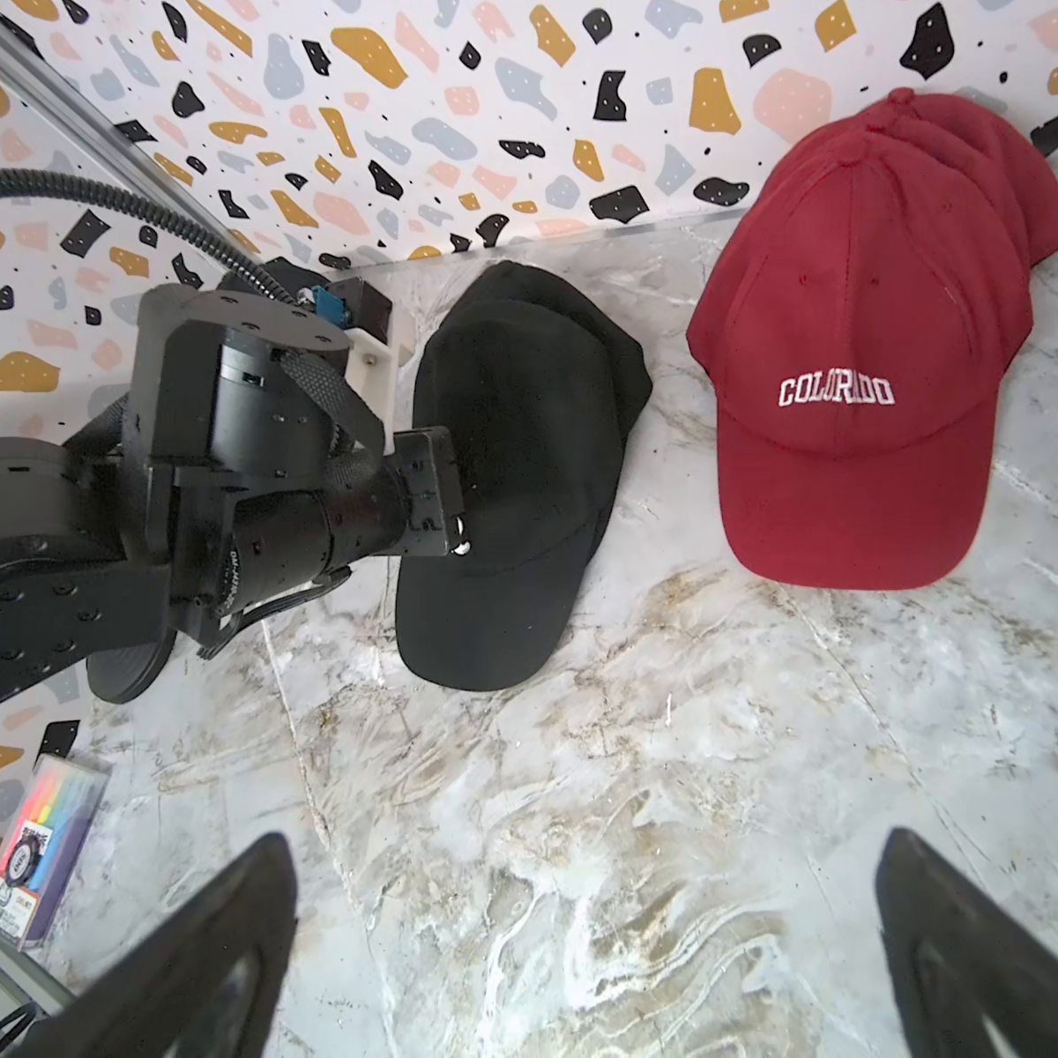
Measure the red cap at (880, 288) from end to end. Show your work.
True span ~ 31.1 cm
Edges: (781, 580), (946, 95)
Span in pixels = sqrt((946 - 781)**2 + (580 - 95)**2) = 512 px
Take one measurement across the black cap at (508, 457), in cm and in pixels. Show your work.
True span ~ 31.1 cm
Edges: (434, 681), (566, 283)
Span in pixels = sqrt((566 - 434)**2 + (681 - 283)**2) = 419 px
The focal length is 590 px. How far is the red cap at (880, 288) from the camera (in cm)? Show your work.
Depth = focal length * true span / span in pixels = 590 * 31.1 / 512 = 35.8 cm
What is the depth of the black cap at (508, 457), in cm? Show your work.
Depth = focal length * true span / span in pixels = 590 * 31.1 / 419 = 43.8 cm
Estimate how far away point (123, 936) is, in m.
0.49
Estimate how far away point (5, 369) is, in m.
0.61
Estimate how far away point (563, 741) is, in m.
0.40
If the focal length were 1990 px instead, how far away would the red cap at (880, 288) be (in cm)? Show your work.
Depth = focal length * true span / span in pixels = 1990 * 31.1 / 512 = 120.9 cm
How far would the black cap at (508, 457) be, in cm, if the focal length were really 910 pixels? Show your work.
Depth = focal length * true span / span in pixels = 910 * 31.1 / 419 = 67.5 cm
